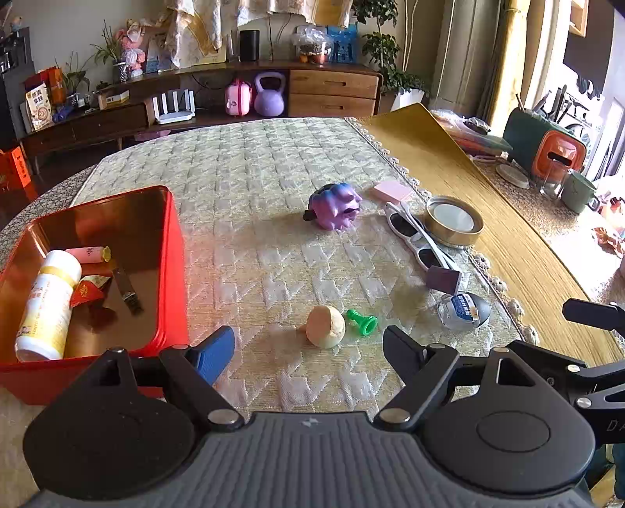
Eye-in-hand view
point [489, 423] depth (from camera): 4.9 cm
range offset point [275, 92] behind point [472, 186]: 100.2 cm
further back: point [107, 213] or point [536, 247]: point [536, 247]
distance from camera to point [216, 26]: 121.0 cm
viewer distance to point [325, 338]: 20.3 cm
